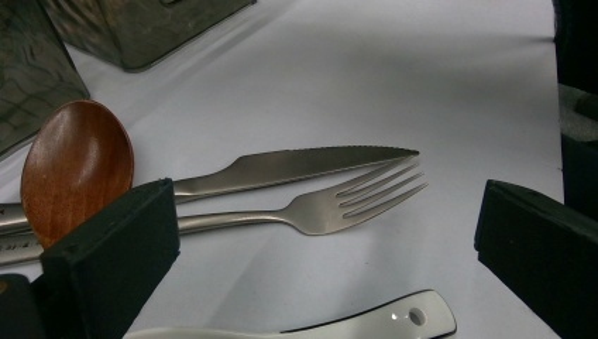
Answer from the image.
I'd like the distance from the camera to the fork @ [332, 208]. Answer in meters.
0.147 meters
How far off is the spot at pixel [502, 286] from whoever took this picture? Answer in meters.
0.133 meters
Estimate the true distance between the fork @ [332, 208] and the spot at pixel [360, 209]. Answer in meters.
0.014 meters
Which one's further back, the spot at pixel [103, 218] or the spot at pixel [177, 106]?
The spot at pixel [177, 106]
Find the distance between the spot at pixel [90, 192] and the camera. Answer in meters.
0.128 meters
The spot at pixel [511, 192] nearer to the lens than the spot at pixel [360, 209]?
Yes
